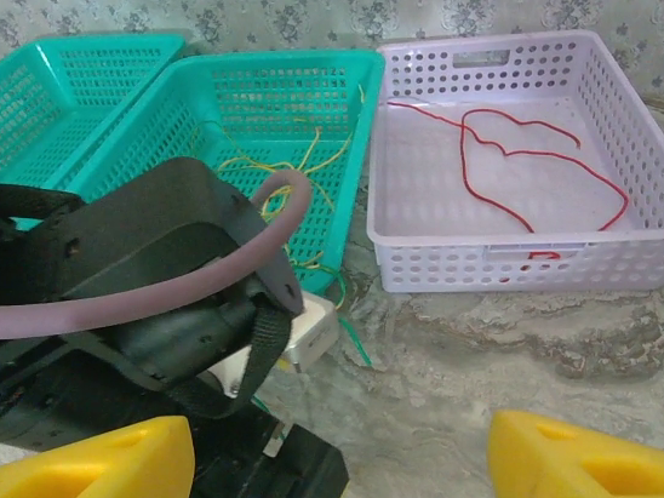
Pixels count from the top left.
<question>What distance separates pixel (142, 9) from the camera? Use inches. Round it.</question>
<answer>26 in</answer>
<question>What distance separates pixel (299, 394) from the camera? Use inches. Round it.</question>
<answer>15 in</answer>
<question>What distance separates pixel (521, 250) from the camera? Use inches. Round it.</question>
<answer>14 in</answer>
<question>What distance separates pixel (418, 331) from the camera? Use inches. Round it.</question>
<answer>16 in</answer>
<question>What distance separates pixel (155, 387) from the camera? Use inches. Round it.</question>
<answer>6 in</answer>
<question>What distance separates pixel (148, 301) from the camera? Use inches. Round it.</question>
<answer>5 in</answer>
